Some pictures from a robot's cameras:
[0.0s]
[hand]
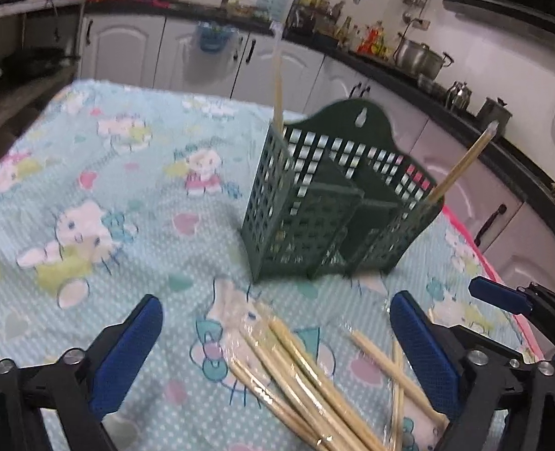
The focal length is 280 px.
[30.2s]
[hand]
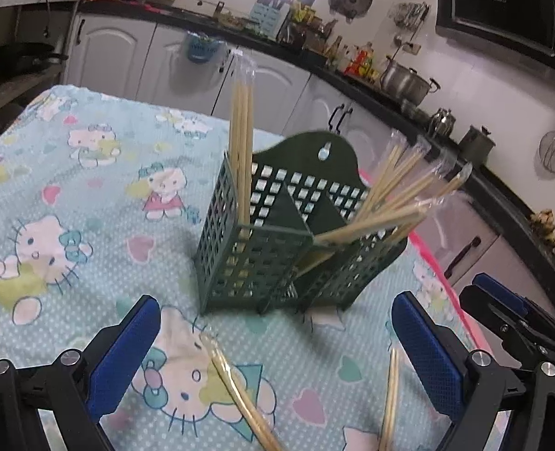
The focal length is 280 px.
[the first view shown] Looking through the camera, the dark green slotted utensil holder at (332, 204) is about 21cm away.
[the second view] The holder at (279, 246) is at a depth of 21cm.
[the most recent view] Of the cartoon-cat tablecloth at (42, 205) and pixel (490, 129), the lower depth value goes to the cartoon-cat tablecloth at (42, 205).
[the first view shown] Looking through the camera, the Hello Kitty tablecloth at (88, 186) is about 26cm away.
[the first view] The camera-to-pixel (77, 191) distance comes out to 25cm.
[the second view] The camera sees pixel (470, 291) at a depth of 15cm.
